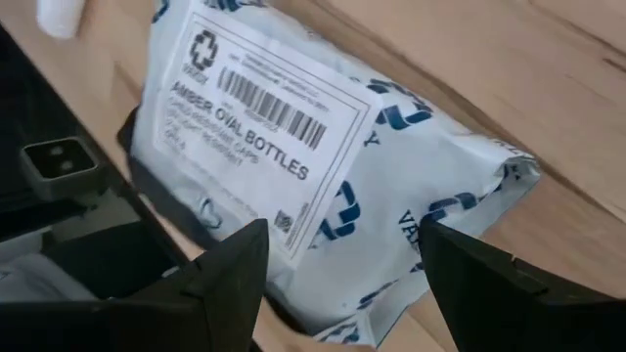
Query: Measure the gap from the fingertips to the small white tube.
Result: 279 mm
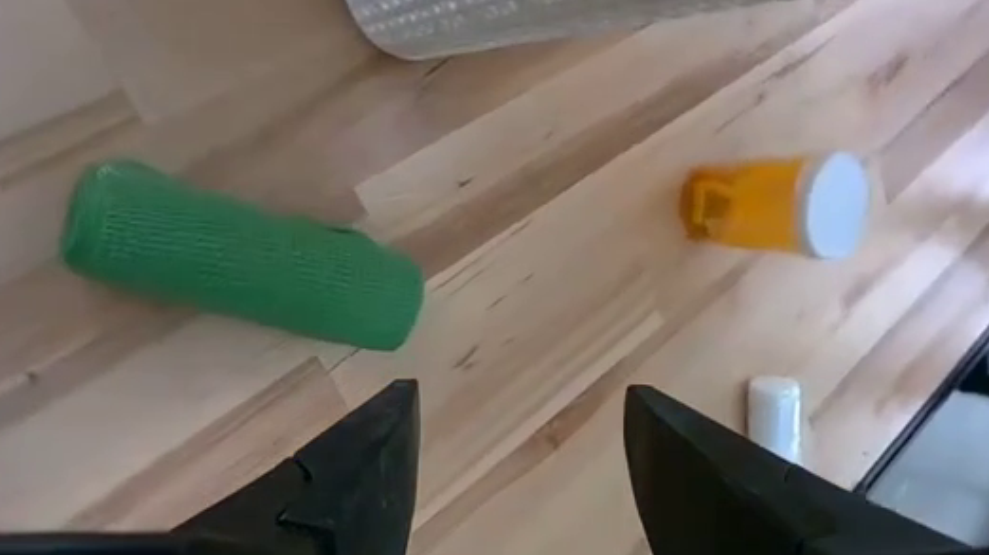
Query: Measure the gap from the fingertips to the green cylinder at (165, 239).
Result: 112 mm
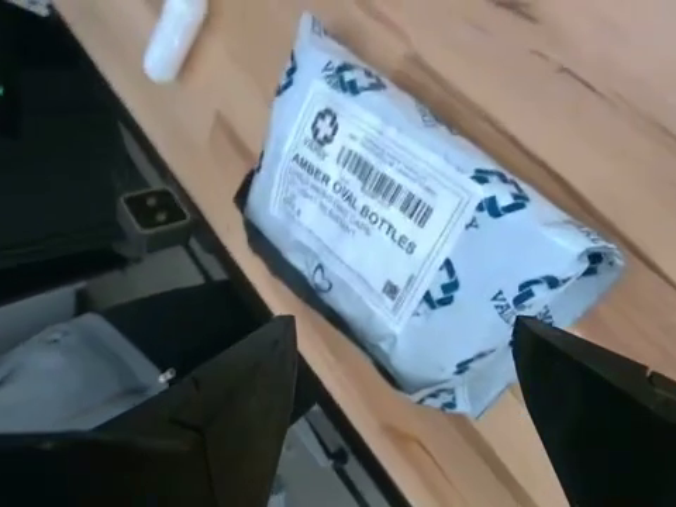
Query: Measure the gap from the fingertips to the small white tube.
Result: 294 mm
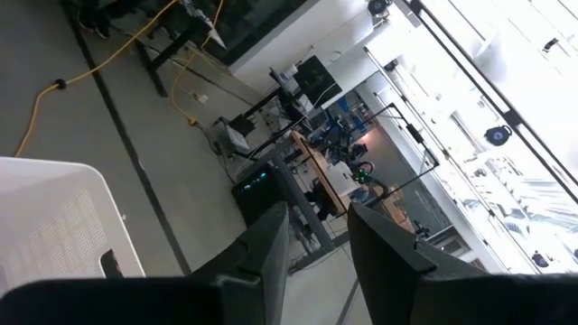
Query: Measure the gap from the fingertips to the white lattice basket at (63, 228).
Result: 422 mm
